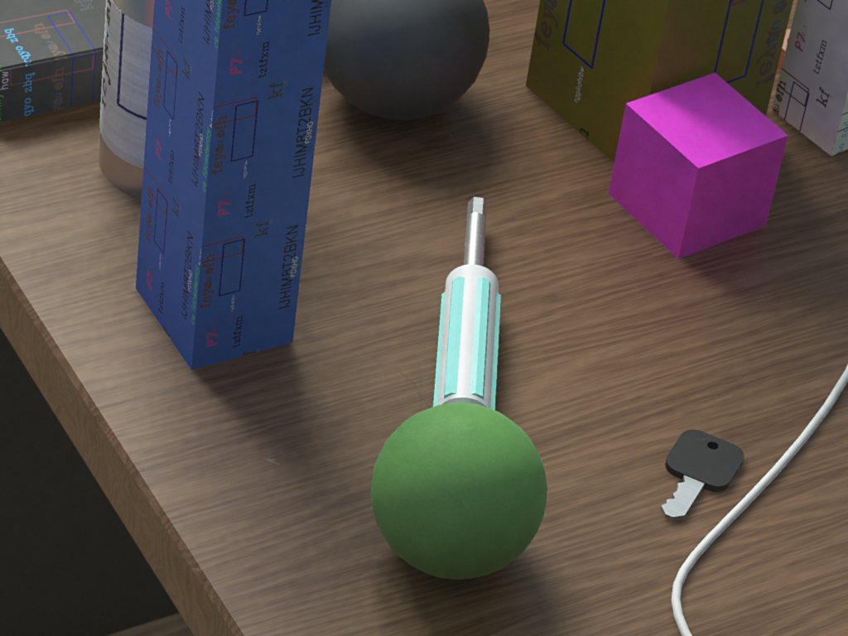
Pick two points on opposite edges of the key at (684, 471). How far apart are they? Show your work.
Actual size ≈ 2.1 cm
Edge pixels: (666, 460), (717, 491)
Apparent size = √((717 - 666)² + (491 - 460)²) = 60 px
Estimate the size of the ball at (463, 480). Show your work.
Actual size ≈ 5.6 cm
Edge pixels: (419, 569), (498, 412)
Apparent size = √((498 - 419)² + (569 - 412)²) = 176 px
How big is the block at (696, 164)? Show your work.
Actual size ≈ 7.2 cm
Edge pixels: (630, 102), (763, 226)
Apparent size = √((763 - 630)² + (226 - 102)²) = 182 px
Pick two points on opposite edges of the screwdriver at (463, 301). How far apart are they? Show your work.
Actual size ≈ 2.1 cm
Edge pixels: (442, 300), (500, 304)
Apparent size = √((500 - 442)² + (304 - 300)²) = 58 px
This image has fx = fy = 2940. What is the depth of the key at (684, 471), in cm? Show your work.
Depth = focal length × actual size / apparent size = 2940 × 2.1 / 60 = 102.9 cm
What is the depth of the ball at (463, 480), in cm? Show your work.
Depth = focal length × actual size / apparent size = 2940 × 5.6 / 176 = 93.5 cm
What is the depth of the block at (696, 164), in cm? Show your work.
Depth = focal length × actual size / apparent size = 2940 × 7.2 / 182 = 116.3 cm
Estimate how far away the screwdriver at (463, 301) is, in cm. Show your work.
Depth = focal length × actual size / apparent size = 2940 × 2.1 / 58 = 106.4 cm
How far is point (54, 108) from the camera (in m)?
1.12
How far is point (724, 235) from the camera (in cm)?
110.3
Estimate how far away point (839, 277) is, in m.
1.10
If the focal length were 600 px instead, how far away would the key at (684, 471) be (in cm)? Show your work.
Depth = focal length × actual size / apparent size = 600 × 2.1 / 60 = 21.0 cm
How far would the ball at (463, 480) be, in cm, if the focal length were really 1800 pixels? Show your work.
Depth = focal length × actual size / apparent size = 1800 × 5.6 / 176 = 57.3 cm
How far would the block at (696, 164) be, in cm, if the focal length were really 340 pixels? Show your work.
Depth = focal length × actual size / apparent size = 340 × 7.2 / 182 = 13.5 cm
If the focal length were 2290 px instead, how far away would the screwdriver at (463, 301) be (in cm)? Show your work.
Depth = focal length × actual size / apparent size = 2290 × 2.1 / 58 = 82.9 cm
